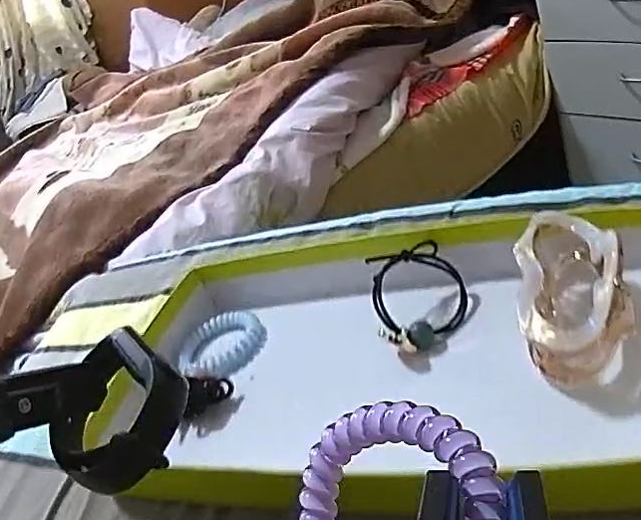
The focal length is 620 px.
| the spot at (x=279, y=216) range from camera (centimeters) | 74.4 |
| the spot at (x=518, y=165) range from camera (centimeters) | 116.6 |
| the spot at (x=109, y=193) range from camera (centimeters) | 85.3 |
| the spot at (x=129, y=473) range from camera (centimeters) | 17.1 |
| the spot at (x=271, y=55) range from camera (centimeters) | 116.2 |
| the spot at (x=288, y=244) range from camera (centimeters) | 43.2 |
